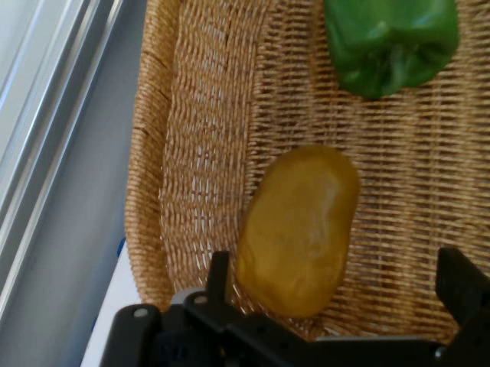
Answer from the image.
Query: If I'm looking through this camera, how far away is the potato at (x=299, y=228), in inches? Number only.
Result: 9.0
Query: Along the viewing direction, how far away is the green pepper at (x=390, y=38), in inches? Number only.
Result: 9.0
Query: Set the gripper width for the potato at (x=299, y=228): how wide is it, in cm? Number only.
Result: 5.5
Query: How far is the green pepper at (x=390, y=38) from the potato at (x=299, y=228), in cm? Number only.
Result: 10.4
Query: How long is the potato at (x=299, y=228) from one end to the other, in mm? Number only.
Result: 91
